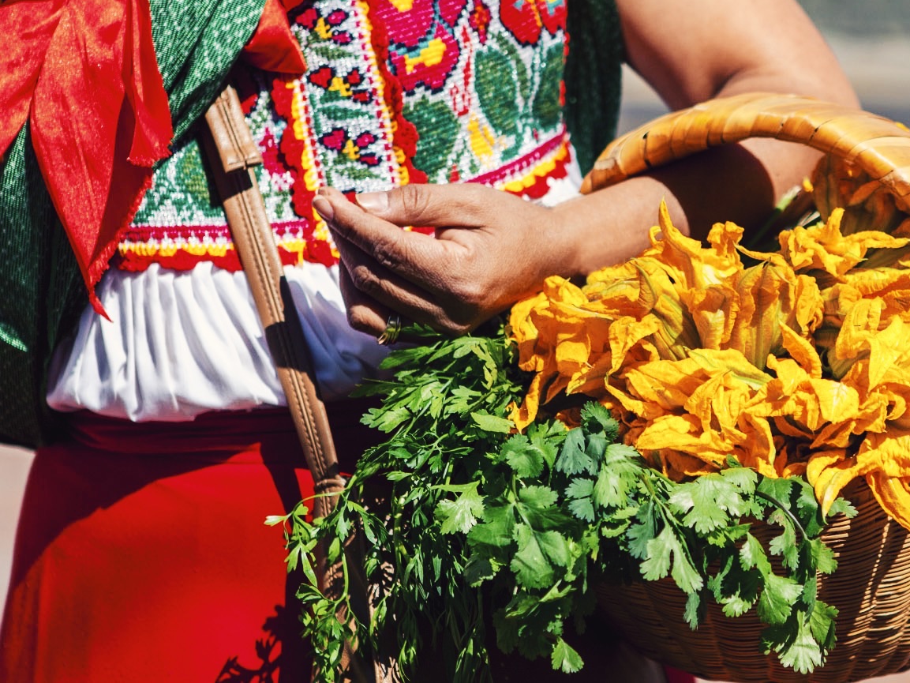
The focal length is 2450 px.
[INFO] the woven wicker basket range from camera: 1.3 m
